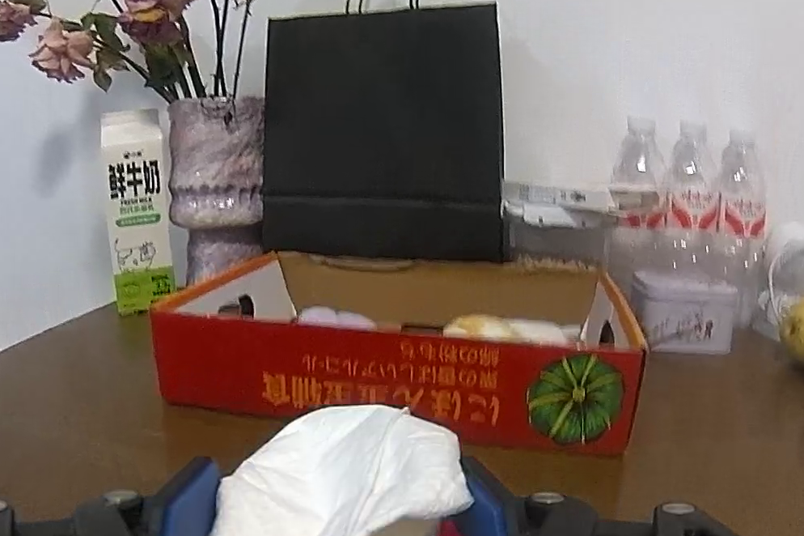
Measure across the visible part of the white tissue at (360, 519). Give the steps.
Actual size ≈ 4.9 cm
Edges: (211, 532), (460, 511)
Size in pixels = √((460 − 211)² + (532 − 511)²) = 250 px
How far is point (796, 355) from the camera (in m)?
0.444
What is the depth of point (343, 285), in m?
0.597
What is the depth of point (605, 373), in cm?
32.1
